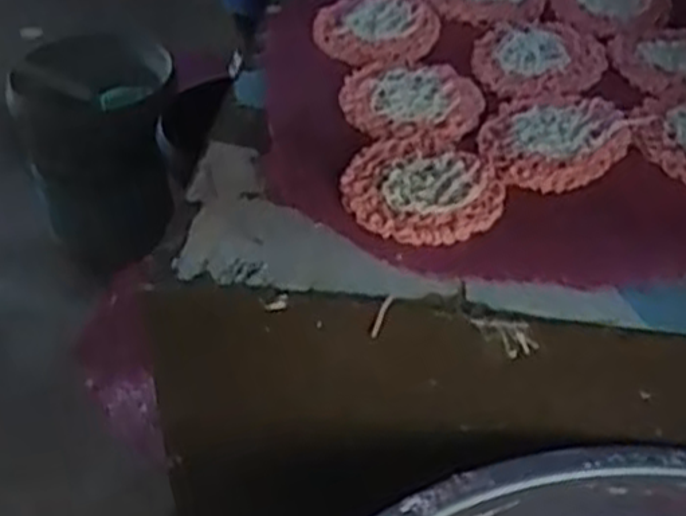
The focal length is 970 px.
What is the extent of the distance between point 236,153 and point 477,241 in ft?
0.452

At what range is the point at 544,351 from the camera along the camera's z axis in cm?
42.7

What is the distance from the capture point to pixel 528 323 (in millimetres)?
421

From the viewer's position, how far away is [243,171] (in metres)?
0.508

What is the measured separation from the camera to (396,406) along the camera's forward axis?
46.2 centimetres

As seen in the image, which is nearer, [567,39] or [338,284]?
[338,284]

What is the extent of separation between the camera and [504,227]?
1.535 feet

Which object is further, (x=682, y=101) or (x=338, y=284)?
(x=682, y=101)

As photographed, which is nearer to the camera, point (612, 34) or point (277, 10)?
point (612, 34)

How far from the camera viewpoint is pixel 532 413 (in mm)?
452

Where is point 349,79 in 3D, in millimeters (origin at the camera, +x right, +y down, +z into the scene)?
(4, -100, 546)

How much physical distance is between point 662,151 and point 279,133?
200 millimetres

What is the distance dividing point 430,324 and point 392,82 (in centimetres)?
17.5

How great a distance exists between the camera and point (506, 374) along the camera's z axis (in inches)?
17.21

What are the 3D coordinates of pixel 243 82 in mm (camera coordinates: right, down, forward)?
(-59, -104, 574)

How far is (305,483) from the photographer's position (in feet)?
1.694

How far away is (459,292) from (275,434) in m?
0.125

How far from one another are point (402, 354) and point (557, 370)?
2.72 inches

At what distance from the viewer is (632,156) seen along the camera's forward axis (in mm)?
494

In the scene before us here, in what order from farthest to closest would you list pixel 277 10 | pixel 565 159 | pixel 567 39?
1. pixel 277 10
2. pixel 567 39
3. pixel 565 159

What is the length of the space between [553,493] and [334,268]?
0.469ft

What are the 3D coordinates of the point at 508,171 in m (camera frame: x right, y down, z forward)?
(0.084, -0.044, 0.493)

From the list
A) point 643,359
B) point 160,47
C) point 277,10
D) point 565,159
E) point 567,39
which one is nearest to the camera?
point 643,359
